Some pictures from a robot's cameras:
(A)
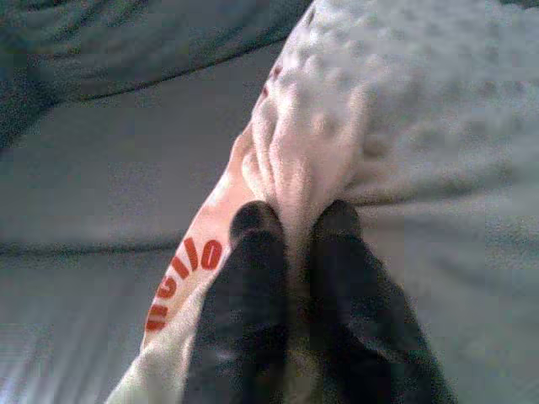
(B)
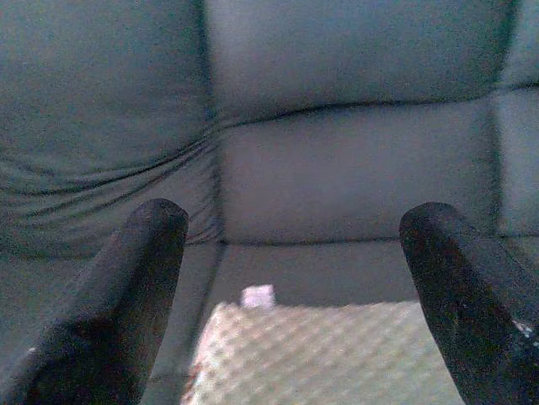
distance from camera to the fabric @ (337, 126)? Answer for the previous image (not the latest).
10 cm
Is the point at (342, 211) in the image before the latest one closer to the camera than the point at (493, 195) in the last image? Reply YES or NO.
YES
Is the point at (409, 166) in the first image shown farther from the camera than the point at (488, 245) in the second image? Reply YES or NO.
YES
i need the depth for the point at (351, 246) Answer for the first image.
7 cm
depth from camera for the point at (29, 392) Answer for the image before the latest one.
26 cm
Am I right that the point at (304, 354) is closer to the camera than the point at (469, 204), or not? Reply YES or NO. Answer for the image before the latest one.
YES
